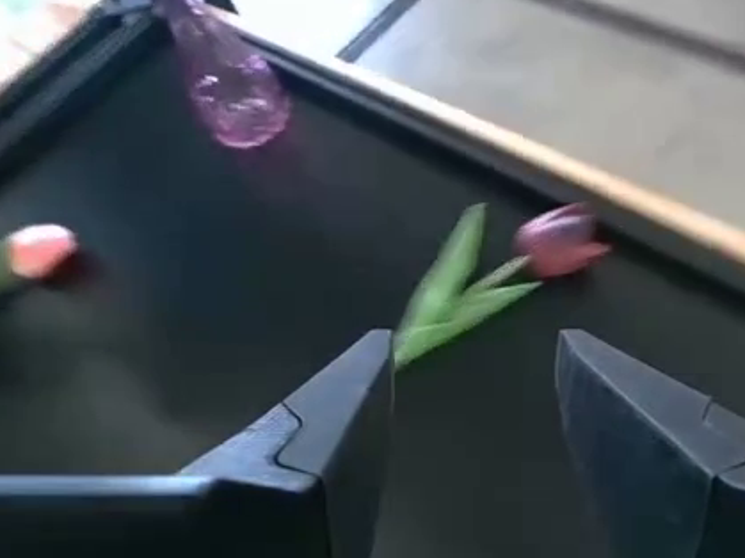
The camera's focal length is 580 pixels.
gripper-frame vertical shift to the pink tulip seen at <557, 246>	down by 6 cm
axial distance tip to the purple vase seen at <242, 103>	36 cm
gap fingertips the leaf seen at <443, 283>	26 cm
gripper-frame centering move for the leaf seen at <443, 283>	left by 1 cm / down by 9 cm
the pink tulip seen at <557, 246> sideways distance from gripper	right by 6 cm
